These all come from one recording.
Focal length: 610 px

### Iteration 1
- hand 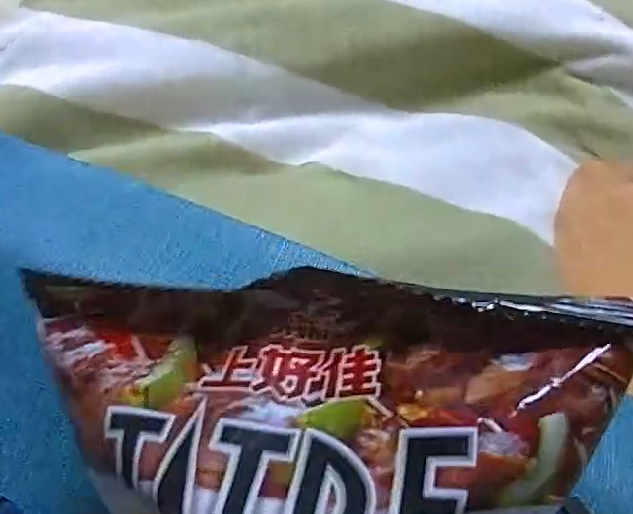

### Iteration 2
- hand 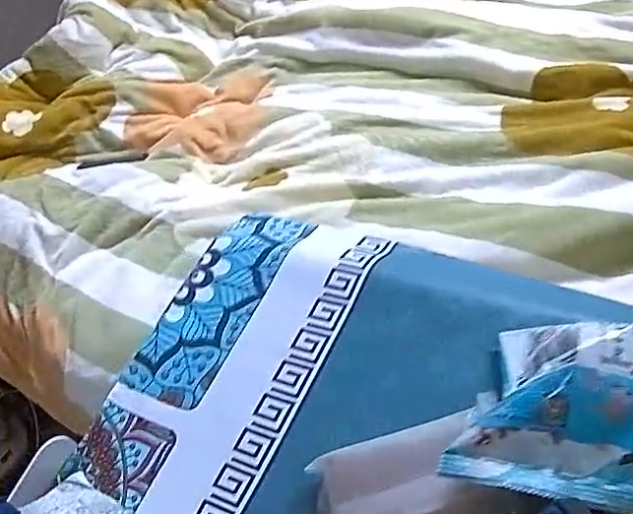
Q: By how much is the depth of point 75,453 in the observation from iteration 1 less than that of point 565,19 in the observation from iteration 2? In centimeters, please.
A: 69.7 cm
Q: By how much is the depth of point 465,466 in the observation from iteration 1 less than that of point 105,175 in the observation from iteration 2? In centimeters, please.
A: 79.5 cm
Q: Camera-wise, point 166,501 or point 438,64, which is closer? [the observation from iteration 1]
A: point 166,501
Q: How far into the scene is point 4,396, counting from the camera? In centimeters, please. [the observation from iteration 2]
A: approx. 110.5 cm
